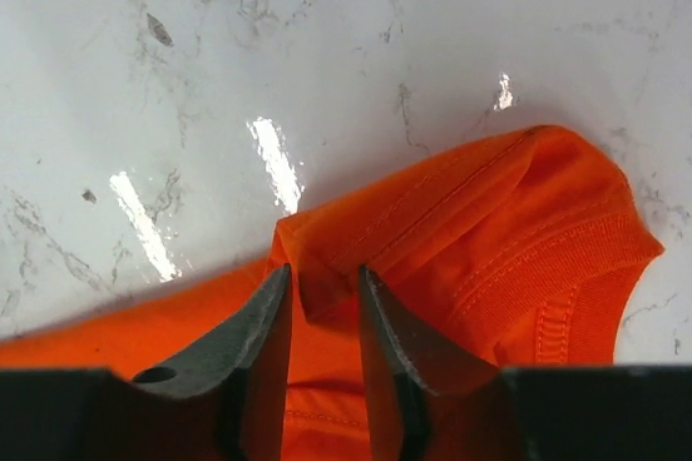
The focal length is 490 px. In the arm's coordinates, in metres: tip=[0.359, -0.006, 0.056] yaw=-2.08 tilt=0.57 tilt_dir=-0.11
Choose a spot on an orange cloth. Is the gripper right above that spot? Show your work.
Orange cloth: at (512, 239)
Where the gripper would land: (323, 281)
Gap right in the image ≈ 0.056 m
Gap up in the image ≈ 0.006 m
Image right, in the arm's axes = (cos(yaw), sin(yaw)) = (cos(-2.08), sin(-2.08)) = (-0.487, -0.873)
Image up, in the arm's axes = (-sin(yaw), cos(yaw)) = (0.873, -0.487)
Move = gap right · image right + gap up · image up = 0.056 · (-0.487, -0.873) + 0.006 · (0.873, -0.487) = (-0.022, -0.052) m
Goal = tip + move = (0.359, -0.006) + (-0.022, -0.052) = (0.337, -0.058) m
Distance to move = √((-0.022)² + (-0.052)²) = 0.056 m
Lined up (within 0.02 m)? 0.056 ≥ 0.02, so no
